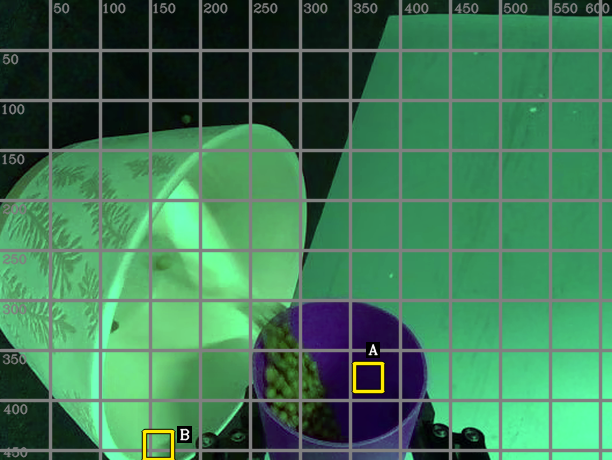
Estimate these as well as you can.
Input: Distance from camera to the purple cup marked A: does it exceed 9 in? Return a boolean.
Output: false
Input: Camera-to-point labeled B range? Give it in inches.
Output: 6.6 in
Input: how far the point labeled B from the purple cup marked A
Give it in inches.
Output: 3.2 in
